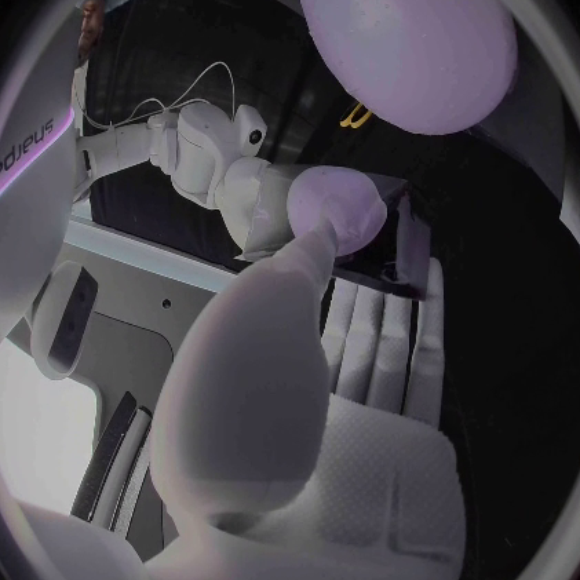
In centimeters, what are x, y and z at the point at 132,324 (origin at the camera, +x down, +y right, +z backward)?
(18.9, -118.2, -110.2)

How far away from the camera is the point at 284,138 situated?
0.972 metres

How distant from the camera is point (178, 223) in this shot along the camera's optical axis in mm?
1334

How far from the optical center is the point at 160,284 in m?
1.350

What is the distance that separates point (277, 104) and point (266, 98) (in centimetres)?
6.4

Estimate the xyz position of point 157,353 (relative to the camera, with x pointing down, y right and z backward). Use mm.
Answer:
(354, -962, -1124)

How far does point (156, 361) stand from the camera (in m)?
1.097

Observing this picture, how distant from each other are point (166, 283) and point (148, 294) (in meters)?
0.172

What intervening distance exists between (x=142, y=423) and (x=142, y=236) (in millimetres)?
1415

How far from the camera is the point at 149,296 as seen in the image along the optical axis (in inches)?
49.45

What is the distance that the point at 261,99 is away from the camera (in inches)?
31.77

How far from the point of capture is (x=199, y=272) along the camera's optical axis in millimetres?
1552

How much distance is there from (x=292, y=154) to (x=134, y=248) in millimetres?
1422

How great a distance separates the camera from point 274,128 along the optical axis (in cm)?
92.9

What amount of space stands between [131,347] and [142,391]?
27.0 cm

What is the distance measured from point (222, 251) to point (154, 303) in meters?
0.669

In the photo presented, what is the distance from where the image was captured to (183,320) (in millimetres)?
1331

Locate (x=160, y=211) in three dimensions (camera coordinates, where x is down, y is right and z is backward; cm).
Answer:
(-49.5, -99.4, -119.8)
